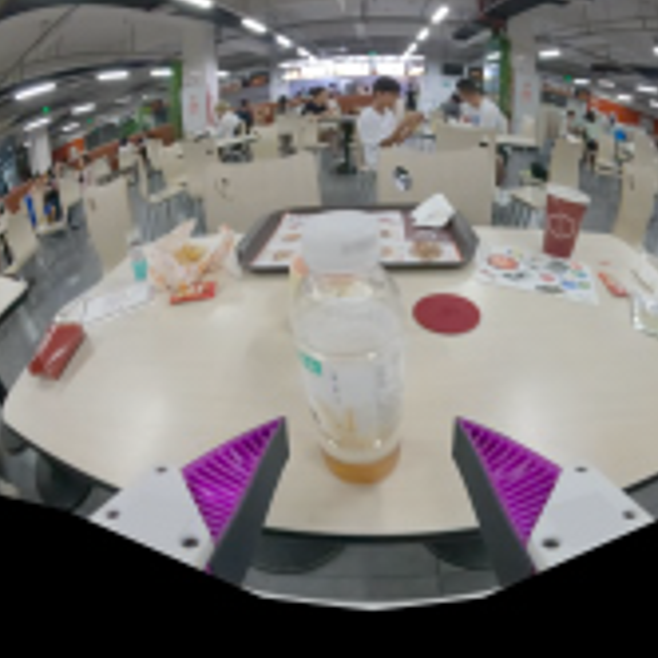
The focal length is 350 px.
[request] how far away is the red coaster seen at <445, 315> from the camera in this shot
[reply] About 43.4 centimeters.
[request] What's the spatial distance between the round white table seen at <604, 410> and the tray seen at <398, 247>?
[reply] About 43.2 centimeters.
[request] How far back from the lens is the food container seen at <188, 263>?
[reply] About 55.8 centimeters.
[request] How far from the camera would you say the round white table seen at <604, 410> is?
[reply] About 26.7 centimeters.
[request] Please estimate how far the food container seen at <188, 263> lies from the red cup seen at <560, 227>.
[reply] About 66.4 centimeters.
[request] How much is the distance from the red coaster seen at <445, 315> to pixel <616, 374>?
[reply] About 23.9 centimeters.
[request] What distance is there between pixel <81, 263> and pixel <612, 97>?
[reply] About 963.1 centimeters.
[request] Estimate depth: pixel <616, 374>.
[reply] About 29.9 centimeters.
